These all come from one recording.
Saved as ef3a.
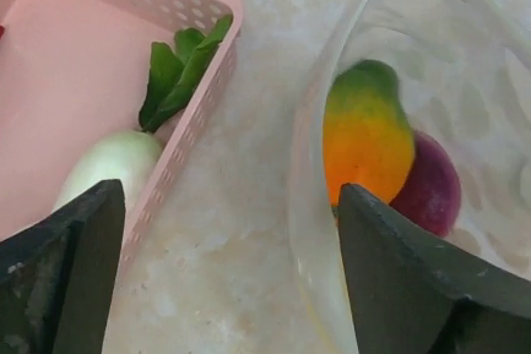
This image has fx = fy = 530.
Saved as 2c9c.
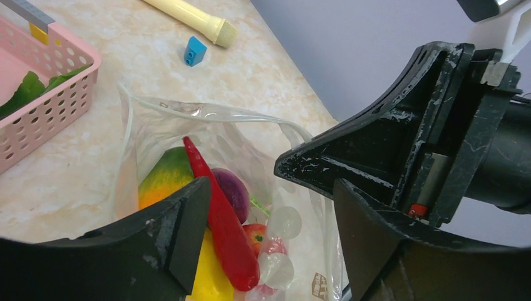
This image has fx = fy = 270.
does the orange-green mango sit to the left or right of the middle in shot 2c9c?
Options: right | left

left

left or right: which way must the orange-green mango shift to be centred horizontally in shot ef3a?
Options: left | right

left

